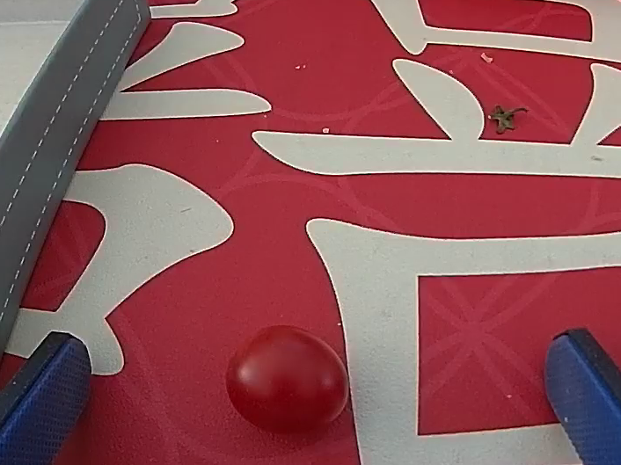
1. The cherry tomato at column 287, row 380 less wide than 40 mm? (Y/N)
Y
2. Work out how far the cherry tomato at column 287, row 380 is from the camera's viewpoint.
95 mm
